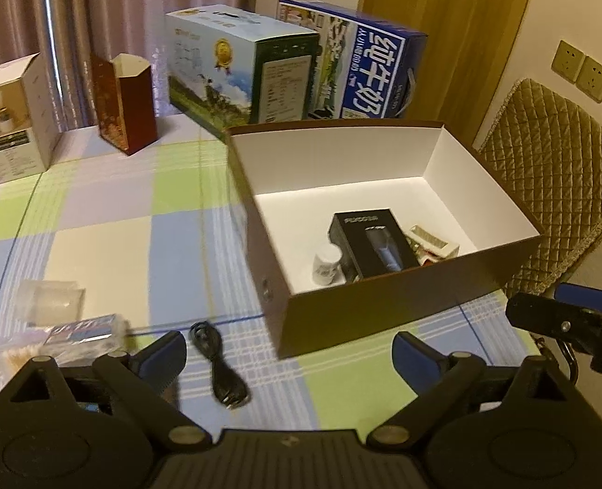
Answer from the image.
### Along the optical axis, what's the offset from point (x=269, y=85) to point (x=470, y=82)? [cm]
32.0 cm

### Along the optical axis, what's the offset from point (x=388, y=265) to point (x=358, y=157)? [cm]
12.0 cm

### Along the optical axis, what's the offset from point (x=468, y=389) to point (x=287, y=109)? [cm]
45.3 cm

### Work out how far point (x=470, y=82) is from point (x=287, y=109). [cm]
59.2 cm

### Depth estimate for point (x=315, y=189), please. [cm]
51.8 cm

